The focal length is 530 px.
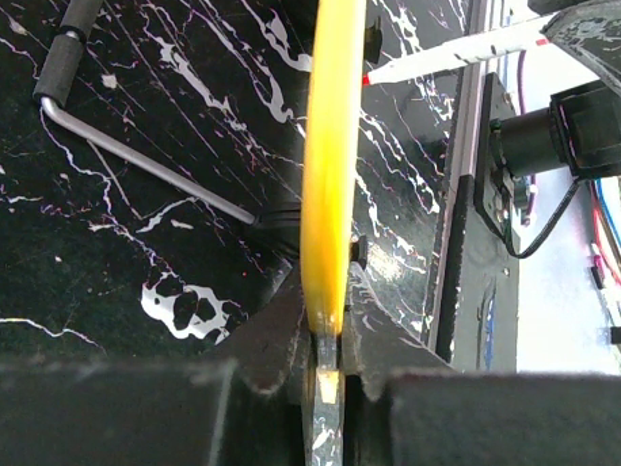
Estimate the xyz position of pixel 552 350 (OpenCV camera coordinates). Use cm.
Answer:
(26.7, 12.9, 57.7)

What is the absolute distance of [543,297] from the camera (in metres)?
0.586

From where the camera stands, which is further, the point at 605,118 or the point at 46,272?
the point at 605,118

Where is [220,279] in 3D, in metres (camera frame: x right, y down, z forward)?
(-0.040, 0.020, 0.237)

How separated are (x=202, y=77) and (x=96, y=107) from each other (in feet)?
0.199

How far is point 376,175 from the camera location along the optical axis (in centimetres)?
35.8

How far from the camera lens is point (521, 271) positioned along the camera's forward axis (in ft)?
1.784

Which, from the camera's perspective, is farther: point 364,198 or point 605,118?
point 605,118

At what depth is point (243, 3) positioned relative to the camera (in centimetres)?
28.1

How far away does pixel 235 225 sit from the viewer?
0.250m

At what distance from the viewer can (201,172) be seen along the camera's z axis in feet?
0.786

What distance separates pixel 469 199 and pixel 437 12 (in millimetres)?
192

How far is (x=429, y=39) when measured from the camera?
475mm

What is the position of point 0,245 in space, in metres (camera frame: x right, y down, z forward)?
(-0.098, 0.004, 0.171)

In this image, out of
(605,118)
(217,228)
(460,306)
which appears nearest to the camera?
(217,228)

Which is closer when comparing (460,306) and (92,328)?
(92,328)

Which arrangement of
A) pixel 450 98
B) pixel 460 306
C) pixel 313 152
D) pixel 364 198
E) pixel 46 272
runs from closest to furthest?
pixel 313 152 → pixel 46 272 → pixel 364 198 → pixel 460 306 → pixel 450 98

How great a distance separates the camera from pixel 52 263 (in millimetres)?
182

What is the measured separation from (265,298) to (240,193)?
2.05 inches

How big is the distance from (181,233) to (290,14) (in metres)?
0.165

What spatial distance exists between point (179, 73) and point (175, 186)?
54 mm

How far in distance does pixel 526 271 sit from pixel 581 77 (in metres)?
0.448

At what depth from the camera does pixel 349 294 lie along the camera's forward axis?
121mm
